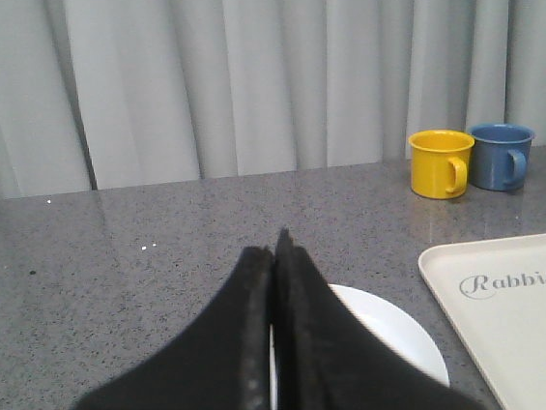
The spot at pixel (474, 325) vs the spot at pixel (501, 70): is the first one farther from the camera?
no
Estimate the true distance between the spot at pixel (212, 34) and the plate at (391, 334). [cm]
around 45.8cm
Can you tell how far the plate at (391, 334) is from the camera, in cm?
around 38.0cm
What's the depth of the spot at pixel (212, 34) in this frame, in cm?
around 63.9cm
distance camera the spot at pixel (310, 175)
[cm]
around 70.3cm
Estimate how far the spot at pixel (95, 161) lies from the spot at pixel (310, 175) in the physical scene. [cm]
around 31.5cm
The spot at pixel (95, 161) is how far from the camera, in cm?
around 69.0cm
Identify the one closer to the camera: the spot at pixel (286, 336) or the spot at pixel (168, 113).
the spot at pixel (286, 336)
